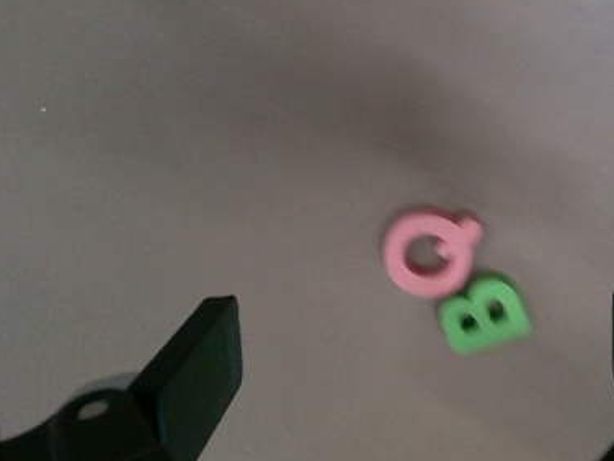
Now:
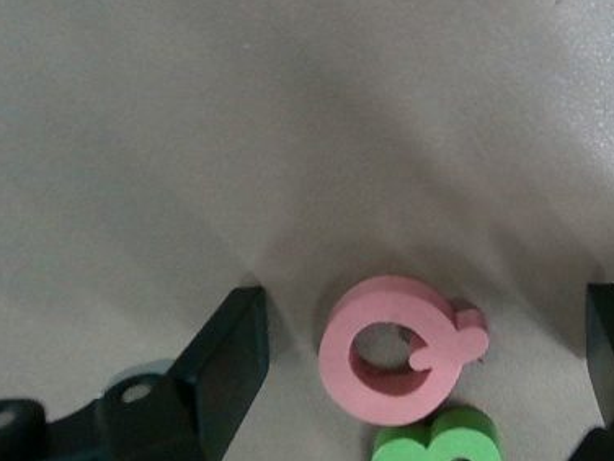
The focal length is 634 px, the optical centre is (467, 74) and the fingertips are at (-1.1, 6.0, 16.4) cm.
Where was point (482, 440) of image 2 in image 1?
[501, 285]
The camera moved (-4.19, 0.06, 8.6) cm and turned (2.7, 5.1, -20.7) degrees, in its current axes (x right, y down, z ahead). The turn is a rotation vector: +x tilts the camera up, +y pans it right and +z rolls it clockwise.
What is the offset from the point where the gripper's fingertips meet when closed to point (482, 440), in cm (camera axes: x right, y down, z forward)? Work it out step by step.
Same point in image 1: (501, 285)
Lens distortion: small
With the camera's turn undone = (501, 285) rotated by (-2.7, -5.1, 20.7) degrees = (362, 307)
Shift in y = 307 - 440 = -133 px
Pixels from centre = 307 - 74 = 233 px
Depth = (focal length * move down - pixels from centre * move ahead) / shift = (634 * 0.06 - 233 * 8.6) / (-133) = (38.04 - 2003.8) / (-133) = -1965.76 / (-133) = 14.8 cm
Right of the camera = (x - centre x) * depth / focal length = (482 - 467) * 14.8 / 634 = 0.4 cm
Down from the camera = (y - centre y) * depth / focal length = (440 - 74) * 14.8 / 634 = 8.5 cm
Offset = (right, down, depth) - fingertips = (0.4, 8.5, 14.8) - (-1.1, 6.0, 16.4) = (1.5, 2.5, -1.6) cm
Between the fingers? no
